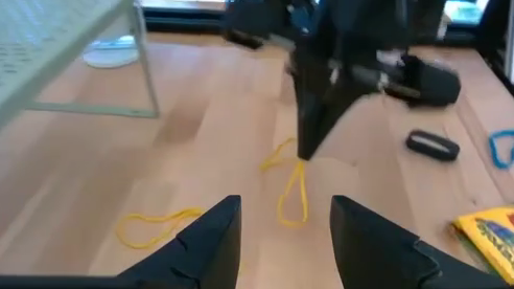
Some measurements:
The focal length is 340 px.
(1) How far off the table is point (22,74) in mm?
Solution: 152 mm
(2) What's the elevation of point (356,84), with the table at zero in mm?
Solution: 129 mm
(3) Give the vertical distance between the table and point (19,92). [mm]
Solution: 149 mm
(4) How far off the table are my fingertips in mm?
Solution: 174 mm
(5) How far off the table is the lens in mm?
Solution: 262 mm
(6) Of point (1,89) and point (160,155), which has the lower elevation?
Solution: point (160,155)
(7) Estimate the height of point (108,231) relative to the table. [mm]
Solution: 0 mm
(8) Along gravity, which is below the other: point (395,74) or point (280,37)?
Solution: point (395,74)
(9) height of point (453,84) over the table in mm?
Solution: 128 mm
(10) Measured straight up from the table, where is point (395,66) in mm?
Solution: 135 mm
